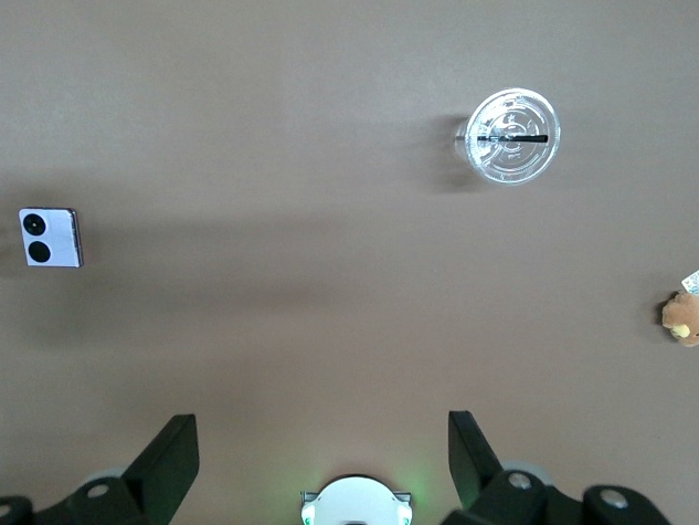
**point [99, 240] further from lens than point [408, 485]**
no

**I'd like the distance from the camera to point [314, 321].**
65.1 cm

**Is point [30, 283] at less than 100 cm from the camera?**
yes

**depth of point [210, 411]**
70.0 cm

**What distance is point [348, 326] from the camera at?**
65.2 cm

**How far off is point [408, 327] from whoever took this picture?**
64.9 cm

